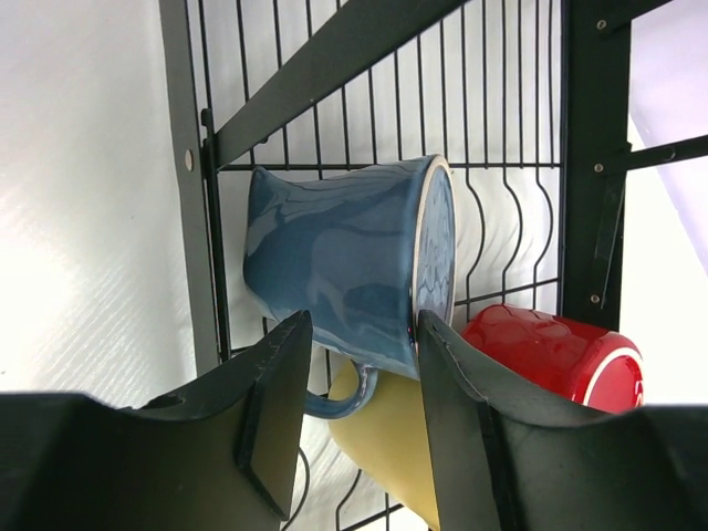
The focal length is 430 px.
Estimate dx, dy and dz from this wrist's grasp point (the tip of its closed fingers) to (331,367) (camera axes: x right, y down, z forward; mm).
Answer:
(-18, 40, 104)

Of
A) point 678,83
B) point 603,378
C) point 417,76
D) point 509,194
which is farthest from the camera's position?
point 678,83

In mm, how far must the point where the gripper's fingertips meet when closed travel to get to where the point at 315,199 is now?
53

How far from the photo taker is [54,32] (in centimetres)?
18.2

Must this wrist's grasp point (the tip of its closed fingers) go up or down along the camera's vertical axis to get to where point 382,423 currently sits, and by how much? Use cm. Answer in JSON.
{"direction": "down", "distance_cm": 5.3}

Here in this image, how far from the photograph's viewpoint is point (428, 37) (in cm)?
27.6

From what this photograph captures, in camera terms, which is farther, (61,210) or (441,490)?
(61,210)

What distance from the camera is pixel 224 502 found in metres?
0.07

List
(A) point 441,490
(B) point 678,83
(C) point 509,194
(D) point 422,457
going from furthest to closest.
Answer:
(B) point 678,83 → (C) point 509,194 → (D) point 422,457 → (A) point 441,490

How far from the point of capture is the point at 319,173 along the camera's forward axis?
0.25 meters

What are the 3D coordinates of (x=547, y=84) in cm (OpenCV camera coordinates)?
(15.1, -14.6, 34.4)

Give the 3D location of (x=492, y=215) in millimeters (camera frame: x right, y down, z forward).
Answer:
(101, -39, 328)

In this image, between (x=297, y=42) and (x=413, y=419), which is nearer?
(x=413, y=419)

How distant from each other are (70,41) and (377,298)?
0.576 feet

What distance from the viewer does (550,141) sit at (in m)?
0.35

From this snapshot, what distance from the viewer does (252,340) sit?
0.762 feet

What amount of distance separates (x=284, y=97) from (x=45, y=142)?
0.15 metres

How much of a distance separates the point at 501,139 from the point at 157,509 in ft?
1.05

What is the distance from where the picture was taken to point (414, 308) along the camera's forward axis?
0.14m

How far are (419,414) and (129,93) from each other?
19.6 centimetres

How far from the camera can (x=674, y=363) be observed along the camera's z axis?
518 millimetres

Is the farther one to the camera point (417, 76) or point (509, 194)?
point (509, 194)

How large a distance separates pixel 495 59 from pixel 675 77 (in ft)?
0.63

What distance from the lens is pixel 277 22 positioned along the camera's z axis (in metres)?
0.23

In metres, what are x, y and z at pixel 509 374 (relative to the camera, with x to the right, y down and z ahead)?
(0.031, 0.023, 0.090)

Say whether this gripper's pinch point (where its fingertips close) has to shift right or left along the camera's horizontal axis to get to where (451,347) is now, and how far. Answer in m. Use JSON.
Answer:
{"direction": "right", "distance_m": 0.022}
